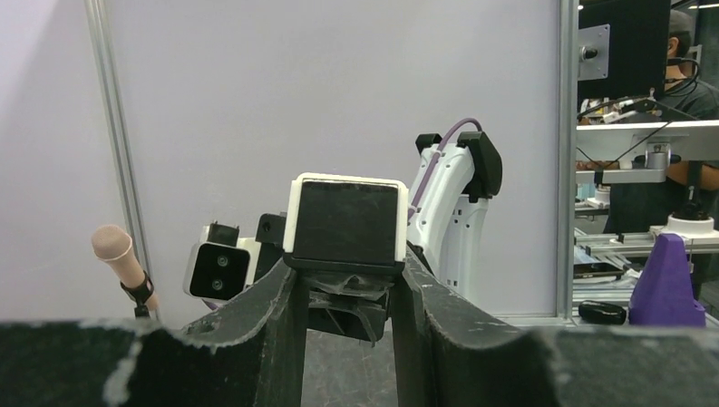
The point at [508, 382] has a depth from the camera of 4.6 centimeters.
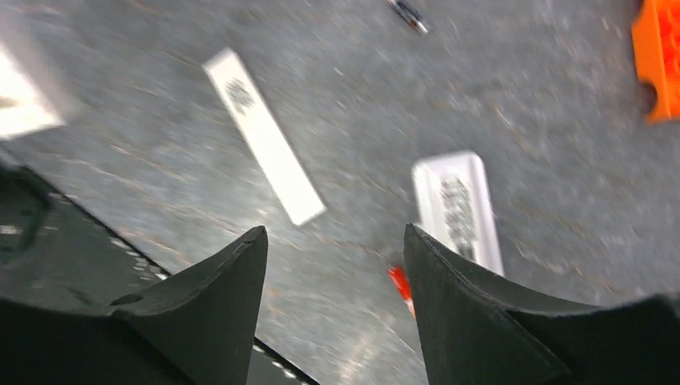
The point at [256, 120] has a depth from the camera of 28.2 centimeters.
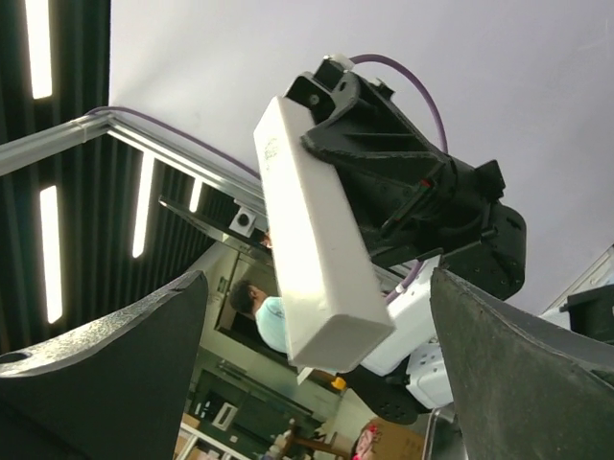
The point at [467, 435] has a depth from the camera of 11.1 centimeters.
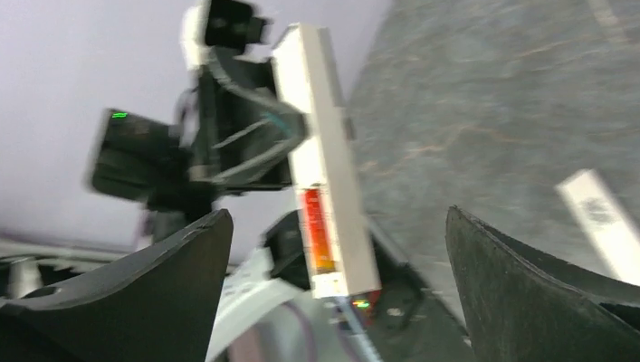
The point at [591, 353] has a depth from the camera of 6.1 centimeters.
